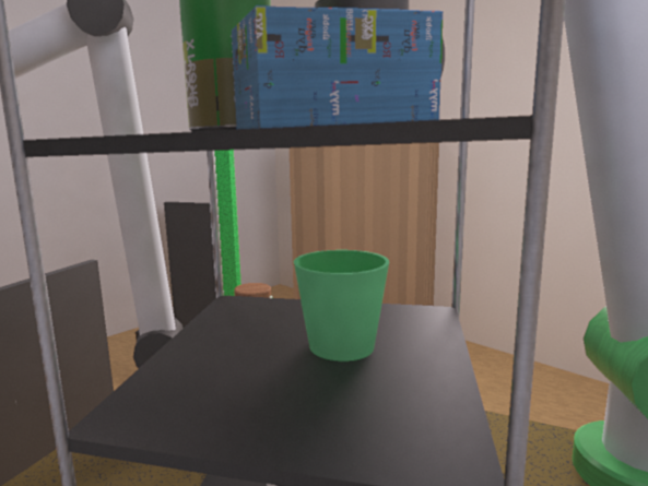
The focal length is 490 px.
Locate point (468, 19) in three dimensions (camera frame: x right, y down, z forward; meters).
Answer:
(0.133, -0.211, 0.480)

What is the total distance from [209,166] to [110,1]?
0.676ft

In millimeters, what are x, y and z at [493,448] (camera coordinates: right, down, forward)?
(101, 125, 310)

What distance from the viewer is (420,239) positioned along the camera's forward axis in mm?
2905

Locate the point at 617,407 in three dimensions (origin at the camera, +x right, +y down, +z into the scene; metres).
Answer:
(0.313, 0.178, 0.568)

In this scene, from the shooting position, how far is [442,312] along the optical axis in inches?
20.93

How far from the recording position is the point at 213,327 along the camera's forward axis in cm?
49.1

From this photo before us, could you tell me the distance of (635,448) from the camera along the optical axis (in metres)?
0.56

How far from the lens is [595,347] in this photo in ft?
1.94

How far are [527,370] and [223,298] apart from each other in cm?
39.9

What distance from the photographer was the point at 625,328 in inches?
21.23

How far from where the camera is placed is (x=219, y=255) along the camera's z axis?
57.5 centimetres

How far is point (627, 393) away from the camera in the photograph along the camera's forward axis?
0.53 meters

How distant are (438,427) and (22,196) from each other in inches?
11.71

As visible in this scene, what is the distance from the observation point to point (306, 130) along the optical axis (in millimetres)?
236
